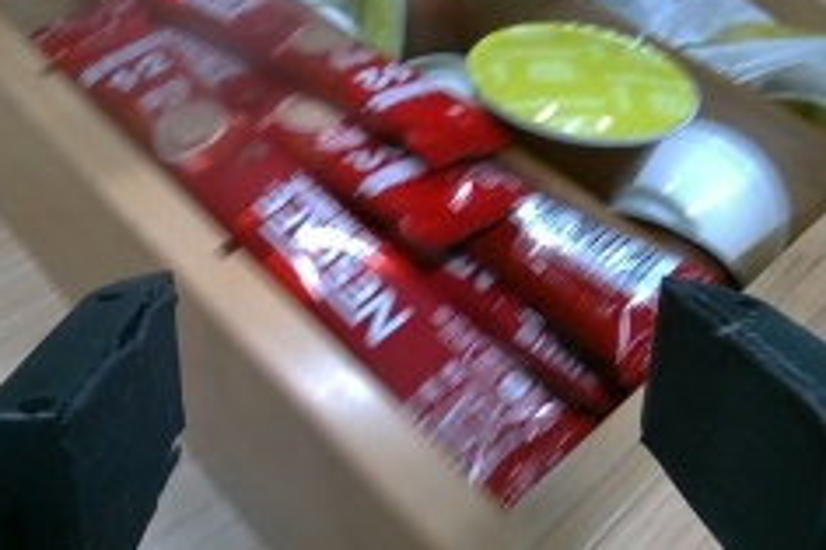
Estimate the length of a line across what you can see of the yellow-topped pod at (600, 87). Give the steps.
Real span ≈ 5.3 cm
Edge pixels: (474, 87), (698, 87)
Span in pixels = 698 - 474 = 224 px
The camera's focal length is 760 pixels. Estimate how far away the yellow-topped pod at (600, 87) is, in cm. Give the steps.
Distance from the camera = focal length × real span / span in pixels = 760 × 5.3 / 224 = 18.0 cm
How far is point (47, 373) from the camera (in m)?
0.070
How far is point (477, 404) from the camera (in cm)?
12.9
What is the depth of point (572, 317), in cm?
14.8
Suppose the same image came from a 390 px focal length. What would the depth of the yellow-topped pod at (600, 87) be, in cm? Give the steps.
Distance from the camera = focal length × real span / span in pixels = 390 × 5.3 / 224 = 9.2 cm
